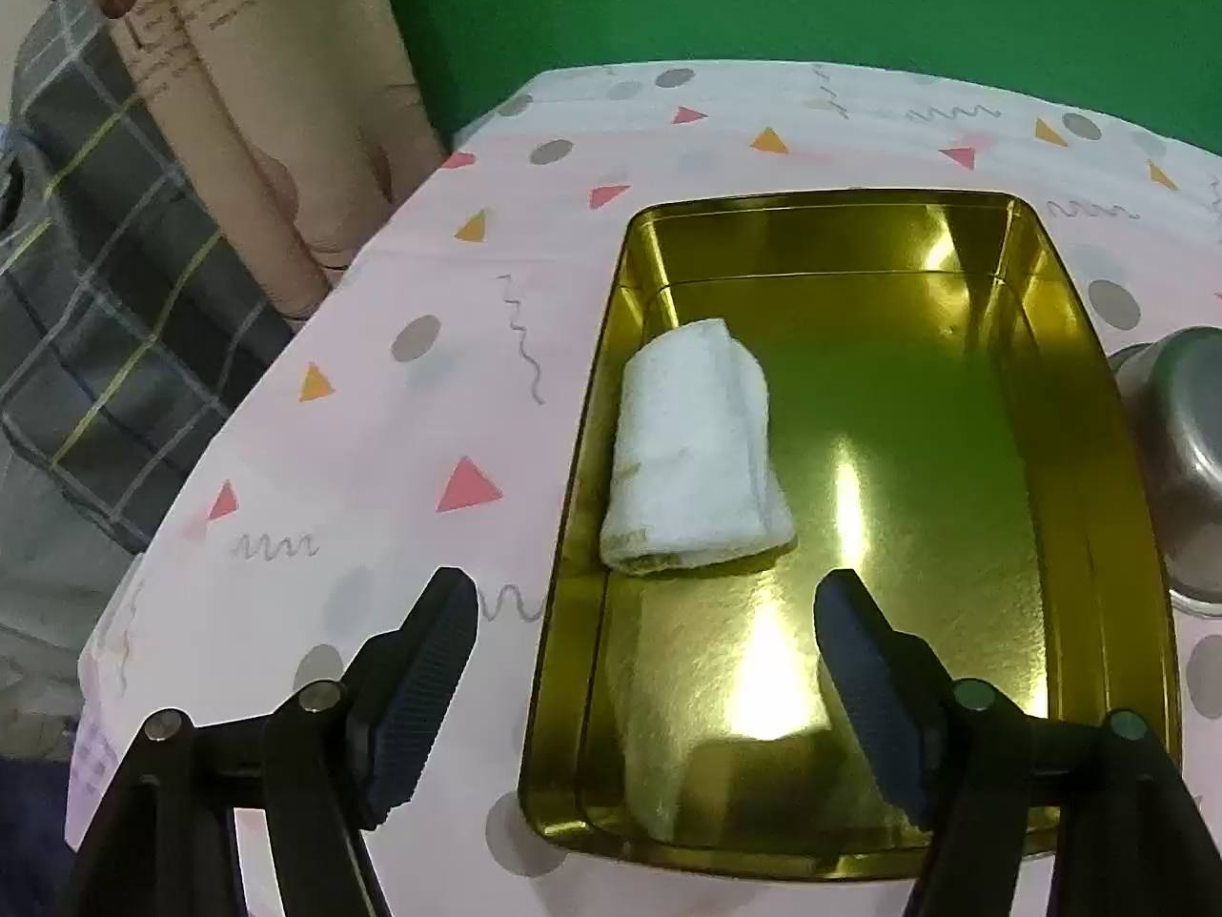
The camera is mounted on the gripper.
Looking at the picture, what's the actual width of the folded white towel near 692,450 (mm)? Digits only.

54

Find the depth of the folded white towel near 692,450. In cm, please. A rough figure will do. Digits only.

19

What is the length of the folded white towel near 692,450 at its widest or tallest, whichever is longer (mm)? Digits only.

81

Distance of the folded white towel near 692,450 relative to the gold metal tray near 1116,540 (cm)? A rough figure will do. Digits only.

14

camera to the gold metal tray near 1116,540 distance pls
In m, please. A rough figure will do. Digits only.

0.14

